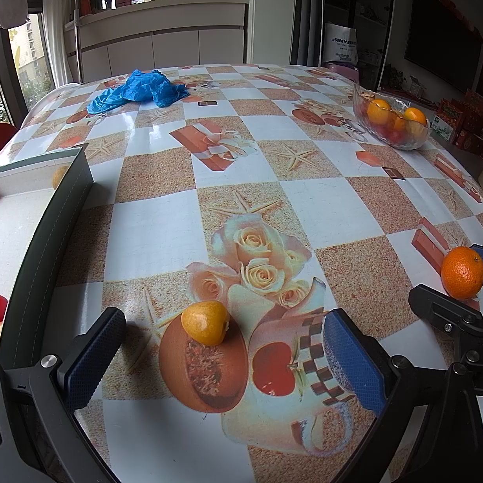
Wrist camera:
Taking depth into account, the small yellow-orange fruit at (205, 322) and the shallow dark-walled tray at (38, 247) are 4.0 in apart.
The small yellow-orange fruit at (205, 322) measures 0.8 in across.
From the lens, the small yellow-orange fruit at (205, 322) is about 3.8 in away.
